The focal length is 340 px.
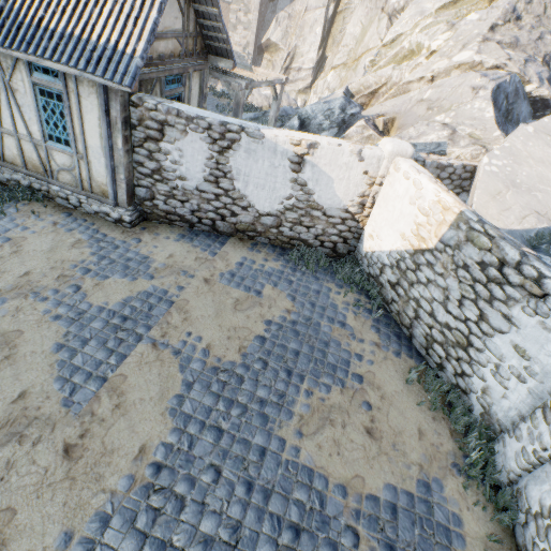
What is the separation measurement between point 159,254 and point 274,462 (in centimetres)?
524

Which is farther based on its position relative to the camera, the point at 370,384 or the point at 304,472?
the point at 370,384

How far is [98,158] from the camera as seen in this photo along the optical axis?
7.96 m

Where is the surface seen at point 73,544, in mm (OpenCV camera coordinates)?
(-2298, 3048, 4006)

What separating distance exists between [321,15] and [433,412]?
119 ft

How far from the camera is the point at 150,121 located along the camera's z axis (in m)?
7.50

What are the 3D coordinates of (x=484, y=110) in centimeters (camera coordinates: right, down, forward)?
(664, -525, 1073)

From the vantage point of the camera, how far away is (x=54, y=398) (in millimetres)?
5182

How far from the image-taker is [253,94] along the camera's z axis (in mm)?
20574

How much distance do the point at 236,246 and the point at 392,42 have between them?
22031mm

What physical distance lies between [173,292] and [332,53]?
3191cm

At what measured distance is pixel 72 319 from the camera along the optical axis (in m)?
6.29

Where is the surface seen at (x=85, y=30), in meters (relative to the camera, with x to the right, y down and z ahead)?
(-3.66, -4.71, 6.50)

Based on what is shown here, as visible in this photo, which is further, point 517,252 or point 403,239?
point 403,239

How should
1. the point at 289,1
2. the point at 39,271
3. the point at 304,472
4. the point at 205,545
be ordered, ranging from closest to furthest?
the point at 205,545 < the point at 304,472 < the point at 39,271 < the point at 289,1

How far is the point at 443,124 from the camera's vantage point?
11.0m

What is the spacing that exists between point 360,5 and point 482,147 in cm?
2438

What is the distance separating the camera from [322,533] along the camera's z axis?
4.55 m

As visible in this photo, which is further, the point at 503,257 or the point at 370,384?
the point at 370,384

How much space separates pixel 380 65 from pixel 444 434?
18.8 m

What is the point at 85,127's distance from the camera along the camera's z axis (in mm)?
7592

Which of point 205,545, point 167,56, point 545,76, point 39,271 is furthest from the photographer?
point 545,76

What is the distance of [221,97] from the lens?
66.1ft
